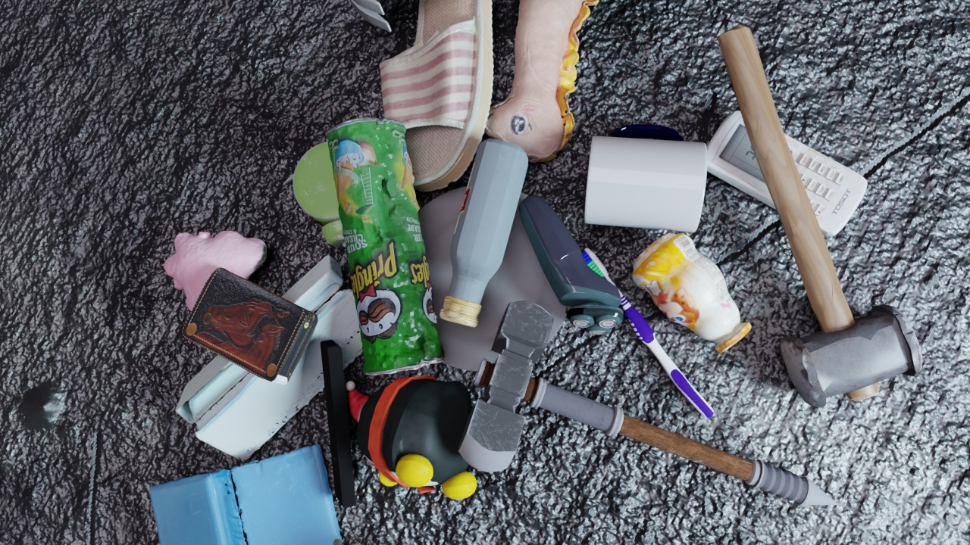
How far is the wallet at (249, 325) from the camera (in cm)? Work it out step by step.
Opposite edges: (197, 300), (302, 353)
Actual size parallel to the image plane: about 10.6 cm
Size in the image = sqrt((302 - 197)^2 + (353 - 300)^2) = 118 px
Focal length: about 700 px
Distance from the camera = focal length * actual size / size in the image = 700 * 10.6 / 118 = 62.9 cm
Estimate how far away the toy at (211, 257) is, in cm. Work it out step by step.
Opposite edges: (175, 287), (260, 239)
Actual size parallel to the image plane: about 9.6 cm
Size in the image = sqrt((260 - 175)^2 + (287 - 239)^2) = 98 px
Distance from the camera = focal length * actual size / size in the image = 700 * 9.6 / 98 = 68.6 cm
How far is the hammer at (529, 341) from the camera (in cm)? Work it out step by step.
Opposite edges: (509, 302), (823, 506)
Actual size parallel to the image plane: about 31.5 cm
Size in the image = sqrt((823 - 509)^2 + (506 - 302)^2) = 374 px
Distance from the camera = focal length * actual size / size in the image = 700 * 31.5 / 374 = 59.0 cm
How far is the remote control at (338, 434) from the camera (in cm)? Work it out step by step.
Opposite edges: (330, 339), (348, 506)
Actual size parallel to the image plane: about 15.3 cm
Size in the image = sqrt((348 - 330)^2 + (506 - 339)^2) = 168 px
Distance from the camera = focal length * actual size / size in the image = 700 * 15.3 / 168 = 63.8 cm
